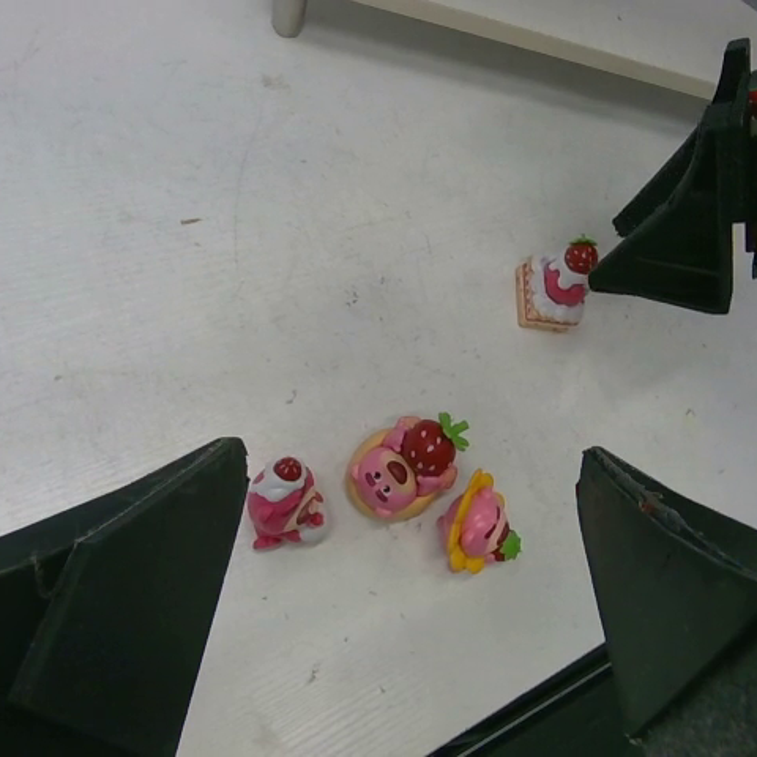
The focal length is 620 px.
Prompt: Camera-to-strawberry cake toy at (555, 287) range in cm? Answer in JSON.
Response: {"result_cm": 42.1}

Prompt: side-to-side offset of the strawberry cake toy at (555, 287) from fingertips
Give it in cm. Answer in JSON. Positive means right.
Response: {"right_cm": 8.6}

